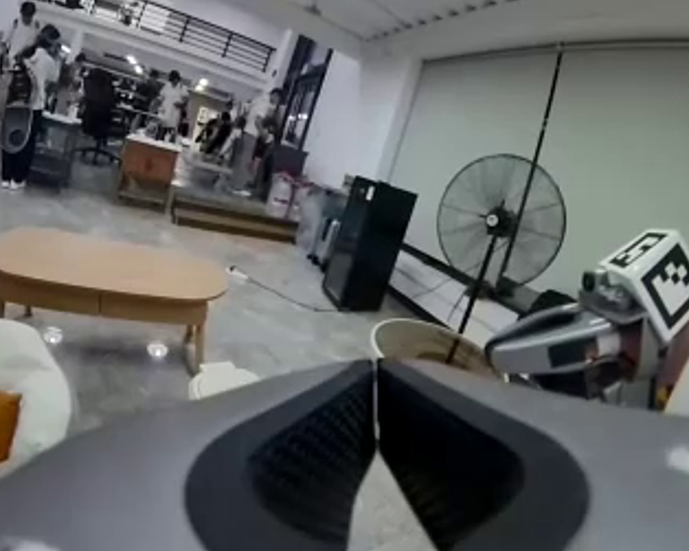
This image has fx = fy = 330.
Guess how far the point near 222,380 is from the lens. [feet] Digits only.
3.1
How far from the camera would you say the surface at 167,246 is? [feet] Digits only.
8.9
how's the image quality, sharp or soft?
It's a bit soft and low-res, with the people in the background blurry.
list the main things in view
gripper jaws, wooden table, black fan, black cabinet or fridge, second gripper with markers, people
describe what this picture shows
A tilted wide-angle view over dark gripper jaws into a large indoor workspace, with an oval wooden table on the left, a big fan and a marker-tagged gripper on the right, and people at desks in the back.
